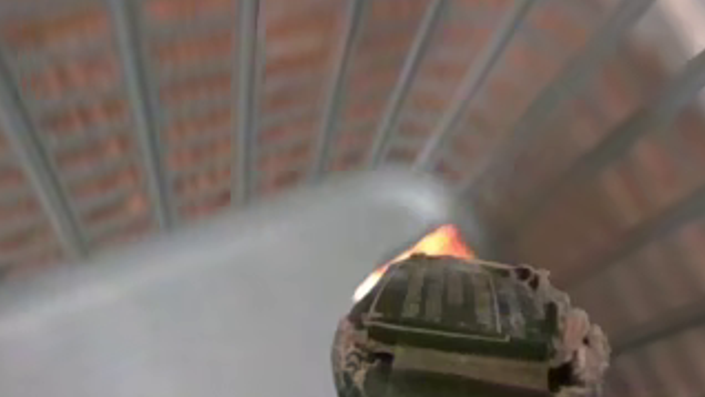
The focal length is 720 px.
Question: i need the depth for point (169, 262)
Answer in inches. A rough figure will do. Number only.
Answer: 14

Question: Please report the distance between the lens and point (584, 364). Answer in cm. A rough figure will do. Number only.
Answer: 7

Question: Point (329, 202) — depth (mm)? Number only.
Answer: 367

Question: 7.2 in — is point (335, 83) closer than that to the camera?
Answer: no

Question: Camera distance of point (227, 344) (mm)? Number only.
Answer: 335

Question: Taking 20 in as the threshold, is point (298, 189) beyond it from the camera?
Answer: no

